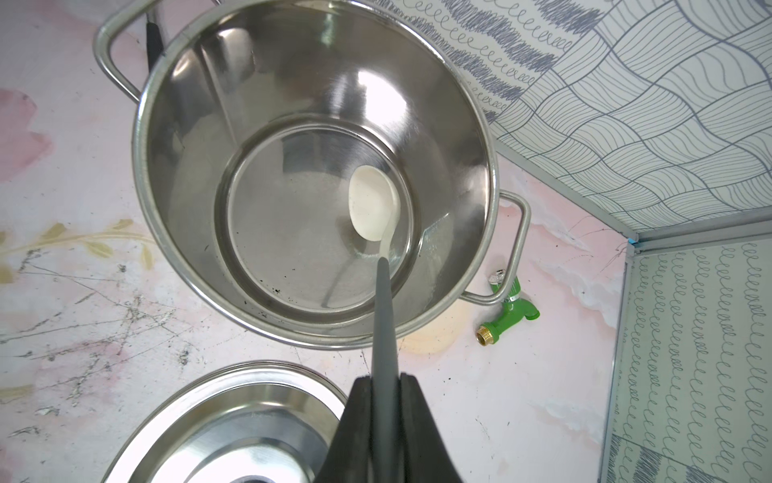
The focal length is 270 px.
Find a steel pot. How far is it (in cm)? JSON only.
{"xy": [290, 91], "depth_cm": 30.6}
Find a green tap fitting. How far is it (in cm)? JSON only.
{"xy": [518, 307], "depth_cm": 38.5}
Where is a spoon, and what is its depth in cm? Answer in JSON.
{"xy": [374, 197], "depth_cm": 29.0}
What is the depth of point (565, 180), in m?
0.51
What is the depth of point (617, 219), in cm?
53.4
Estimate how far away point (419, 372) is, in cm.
35.2
